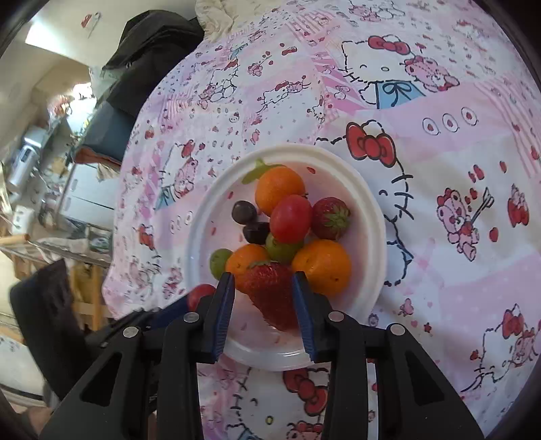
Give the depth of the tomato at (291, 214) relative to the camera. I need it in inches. 5.5 in
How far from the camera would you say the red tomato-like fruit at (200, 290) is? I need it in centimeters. 17.1 cm
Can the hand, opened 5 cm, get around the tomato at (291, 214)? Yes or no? Yes
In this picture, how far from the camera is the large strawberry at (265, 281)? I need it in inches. 5.2 in
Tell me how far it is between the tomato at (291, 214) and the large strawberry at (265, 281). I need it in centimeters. 4.7 cm
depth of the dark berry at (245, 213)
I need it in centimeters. 20.5 cm
